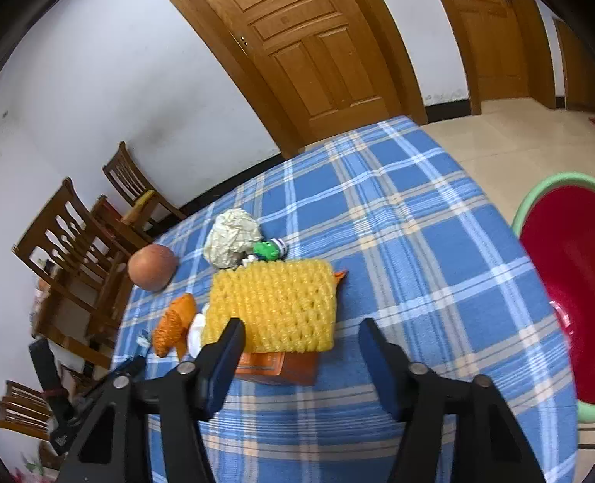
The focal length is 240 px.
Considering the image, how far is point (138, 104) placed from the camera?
1.141 meters

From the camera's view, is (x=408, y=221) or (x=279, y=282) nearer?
(x=279, y=282)

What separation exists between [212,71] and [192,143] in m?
0.540

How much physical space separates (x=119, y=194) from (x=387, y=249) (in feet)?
7.332

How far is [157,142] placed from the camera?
138.4 centimetres

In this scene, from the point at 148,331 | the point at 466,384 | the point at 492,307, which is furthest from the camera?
the point at 148,331

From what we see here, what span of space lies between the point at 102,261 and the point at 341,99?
1.654m

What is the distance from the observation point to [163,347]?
0.151m

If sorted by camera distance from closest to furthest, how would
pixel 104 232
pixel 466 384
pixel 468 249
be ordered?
pixel 466 384 → pixel 468 249 → pixel 104 232

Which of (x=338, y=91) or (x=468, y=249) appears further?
(x=338, y=91)

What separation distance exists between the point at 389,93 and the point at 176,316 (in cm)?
171.3

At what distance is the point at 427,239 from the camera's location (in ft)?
0.527

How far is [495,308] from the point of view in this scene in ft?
0.345

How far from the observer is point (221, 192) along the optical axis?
5.771 feet

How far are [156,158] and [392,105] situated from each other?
1732 millimetres

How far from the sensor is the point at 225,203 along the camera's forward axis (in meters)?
0.368

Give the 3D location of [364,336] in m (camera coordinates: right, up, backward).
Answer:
(0.031, -0.043, -0.101)

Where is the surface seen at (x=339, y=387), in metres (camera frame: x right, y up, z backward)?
(0.027, -0.091, -0.127)

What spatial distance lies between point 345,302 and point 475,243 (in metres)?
0.108

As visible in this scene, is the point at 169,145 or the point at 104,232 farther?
the point at 169,145

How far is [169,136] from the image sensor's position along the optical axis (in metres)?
1.368

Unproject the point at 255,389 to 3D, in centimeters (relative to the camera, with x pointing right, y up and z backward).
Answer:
(-3.2, -11.1, -15.2)

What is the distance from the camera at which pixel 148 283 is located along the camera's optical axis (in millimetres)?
285
